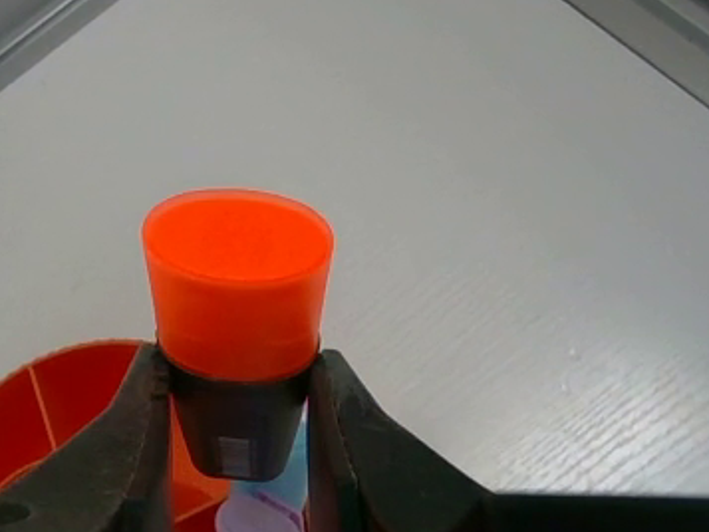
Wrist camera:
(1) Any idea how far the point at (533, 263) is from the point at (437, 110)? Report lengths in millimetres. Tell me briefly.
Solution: Somewhere around 91 mm.
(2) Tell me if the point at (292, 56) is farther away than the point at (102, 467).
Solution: yes
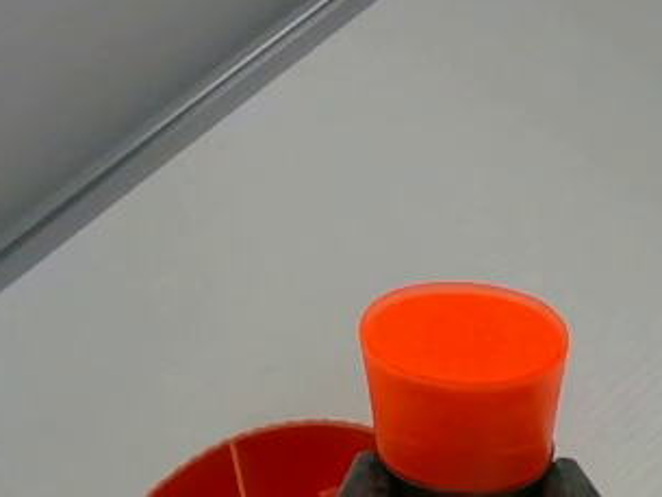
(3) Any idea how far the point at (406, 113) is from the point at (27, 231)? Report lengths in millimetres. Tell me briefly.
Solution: Somewhere around 226 mm.
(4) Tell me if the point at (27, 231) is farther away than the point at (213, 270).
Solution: yes
